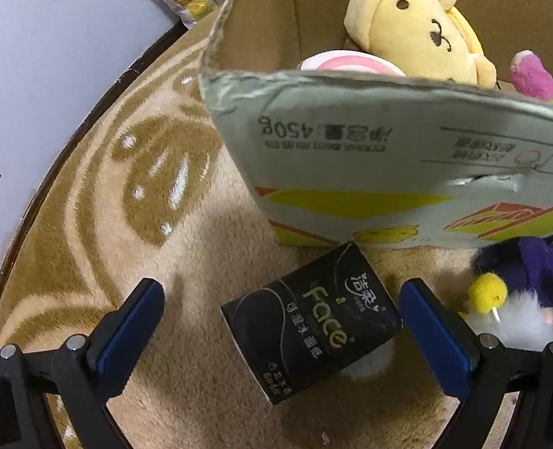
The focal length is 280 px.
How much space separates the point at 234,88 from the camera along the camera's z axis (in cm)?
4.4

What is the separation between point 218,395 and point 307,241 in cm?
8.8

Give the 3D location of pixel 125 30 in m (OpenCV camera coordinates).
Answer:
(-0.569, -0.700, 0.757)

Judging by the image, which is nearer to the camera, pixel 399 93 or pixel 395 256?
pixel 399 93

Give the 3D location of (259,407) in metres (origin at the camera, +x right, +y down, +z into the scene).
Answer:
(-0.008, 0.087, 0.113)

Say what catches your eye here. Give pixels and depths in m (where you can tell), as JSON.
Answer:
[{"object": "black tissue pack", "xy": [315, 324], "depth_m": 0.106}, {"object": "beige carpet", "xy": [111, 193], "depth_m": 0.186}, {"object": "white wall", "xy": [10, 14]}, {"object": "cardboard box", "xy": [378, 156], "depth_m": 0.057}]

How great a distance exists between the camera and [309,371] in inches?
3.94

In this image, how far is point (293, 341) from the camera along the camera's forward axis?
10.5 cm

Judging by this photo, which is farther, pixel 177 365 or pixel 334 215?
pixel 177 365

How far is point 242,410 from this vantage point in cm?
11.4

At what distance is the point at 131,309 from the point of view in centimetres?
8.5

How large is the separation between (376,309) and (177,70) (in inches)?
10.24

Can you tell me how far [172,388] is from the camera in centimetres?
12.0

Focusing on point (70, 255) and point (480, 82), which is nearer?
point (480, 82)

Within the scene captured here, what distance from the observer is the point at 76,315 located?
0.510 ft

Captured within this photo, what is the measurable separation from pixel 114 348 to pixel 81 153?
0.741 feet

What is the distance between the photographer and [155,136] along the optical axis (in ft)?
0.647

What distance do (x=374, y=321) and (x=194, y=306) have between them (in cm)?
8.7
